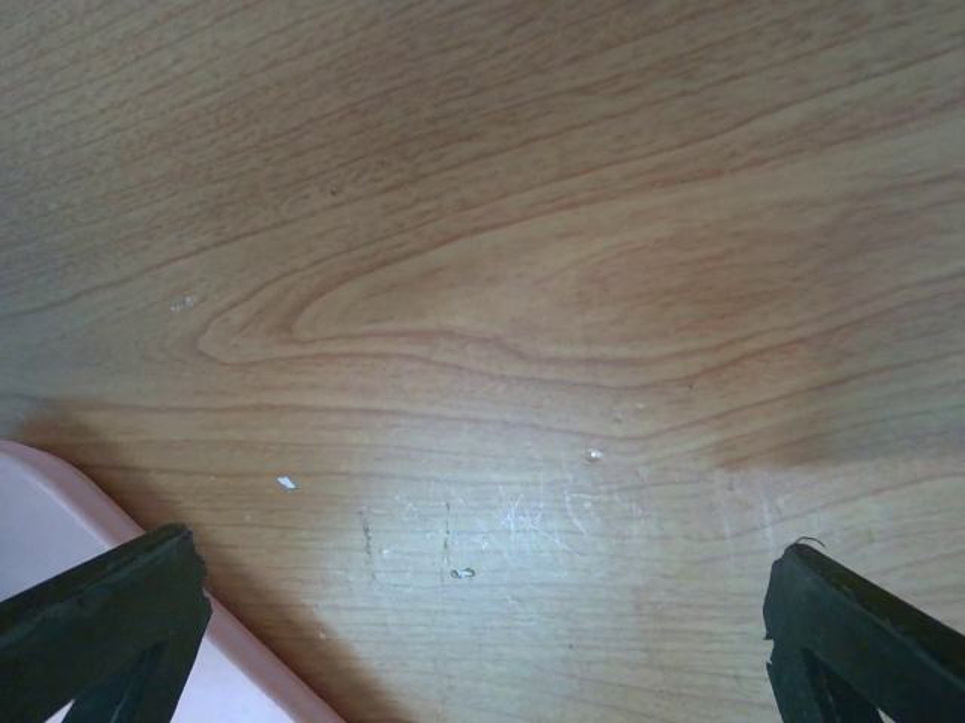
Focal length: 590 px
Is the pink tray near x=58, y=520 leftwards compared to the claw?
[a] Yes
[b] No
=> a
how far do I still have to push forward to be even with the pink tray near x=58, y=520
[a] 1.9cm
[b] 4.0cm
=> b
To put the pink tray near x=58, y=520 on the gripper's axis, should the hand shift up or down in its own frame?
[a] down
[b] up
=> a
